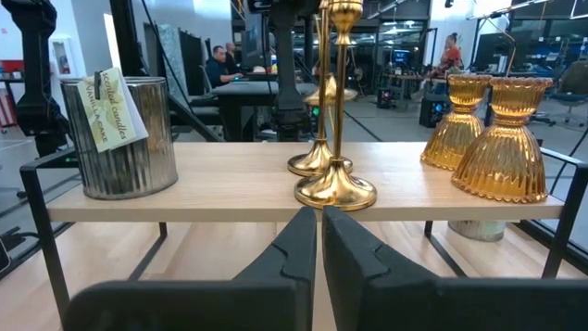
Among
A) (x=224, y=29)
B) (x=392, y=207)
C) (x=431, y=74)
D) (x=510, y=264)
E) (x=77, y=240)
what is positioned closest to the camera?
(x=392, y=207)

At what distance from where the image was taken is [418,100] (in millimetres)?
5472

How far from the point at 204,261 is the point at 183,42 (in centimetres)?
491.1

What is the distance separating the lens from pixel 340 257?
8.2cm

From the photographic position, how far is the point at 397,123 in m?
5.126

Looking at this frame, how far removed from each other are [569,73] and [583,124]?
84.8 centimetres

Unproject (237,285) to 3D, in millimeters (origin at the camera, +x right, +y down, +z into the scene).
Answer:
(-7, 14, 36)

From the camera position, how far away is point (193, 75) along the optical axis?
4.518 m

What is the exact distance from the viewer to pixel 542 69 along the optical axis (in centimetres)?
427.8

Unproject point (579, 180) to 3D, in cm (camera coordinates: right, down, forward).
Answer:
(20.8, 1.1, 21.9)

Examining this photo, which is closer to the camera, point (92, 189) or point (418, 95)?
point (92, 189)

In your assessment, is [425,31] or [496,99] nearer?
[496,99]

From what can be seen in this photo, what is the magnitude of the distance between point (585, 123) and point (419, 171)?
6.386 metres

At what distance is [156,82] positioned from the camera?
0.236m

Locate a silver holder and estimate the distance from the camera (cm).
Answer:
[134, 171], 23.1 cm

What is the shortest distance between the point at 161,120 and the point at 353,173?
178mm

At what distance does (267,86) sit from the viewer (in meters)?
1.278

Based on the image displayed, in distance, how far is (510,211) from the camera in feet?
0.752
